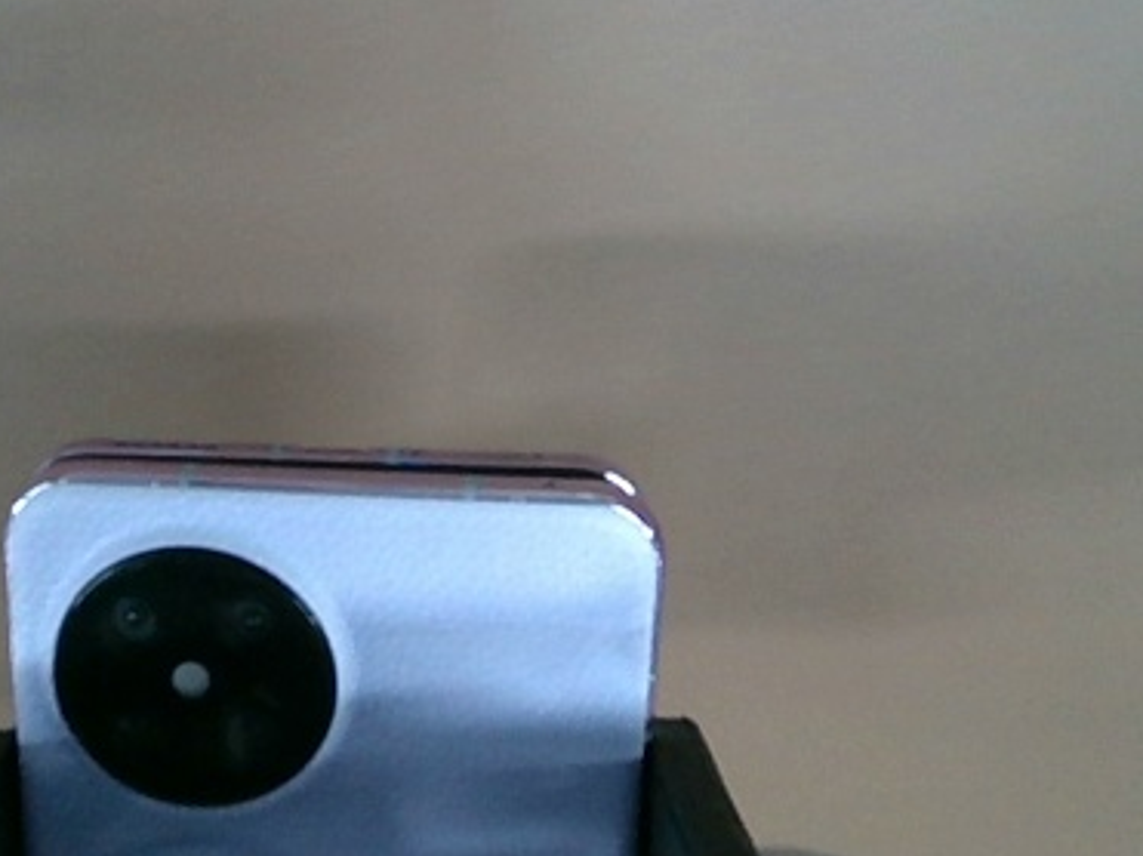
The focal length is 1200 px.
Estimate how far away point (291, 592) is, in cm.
12.7
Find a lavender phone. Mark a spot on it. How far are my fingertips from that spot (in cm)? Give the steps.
Where the fingertips would meet: at (332, 759), depth: about 16.4 cm
Lavender phone: at (331, 691), depth: about 12.8 cm
Forward = object depth - fingertip depth = 12.8 - 16.4 = -3.6 cm
Right of the fingertips: about 0.2 cm
Down from the fingertips: about -2.0 cm
Distance = sqrt(forward^2 + right^2 + down^2) = sqrt((-3.6)^2 + 0.2^2 + (-2.0)^2) = 4.1 cm
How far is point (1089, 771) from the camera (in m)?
0.269
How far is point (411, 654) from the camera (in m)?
0.130
